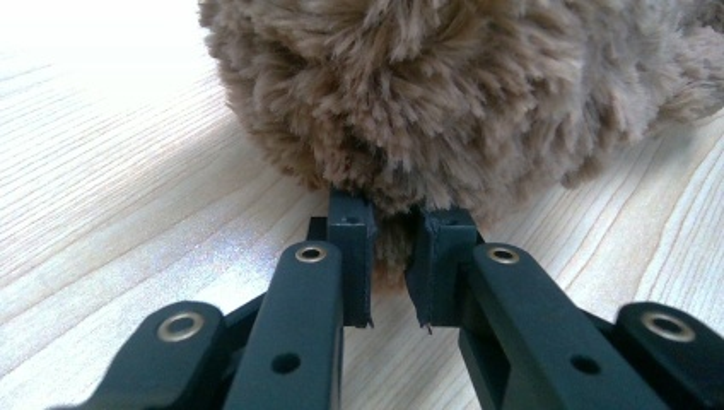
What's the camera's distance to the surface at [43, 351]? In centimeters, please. 10.7 centimeters
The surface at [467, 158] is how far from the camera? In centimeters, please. 8.8 centimeters
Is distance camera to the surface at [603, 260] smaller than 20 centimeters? Yes
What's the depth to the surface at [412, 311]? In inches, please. 5.0 inches
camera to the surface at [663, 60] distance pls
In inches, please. 4.2 inches
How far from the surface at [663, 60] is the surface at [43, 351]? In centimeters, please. 20.0 centimeters
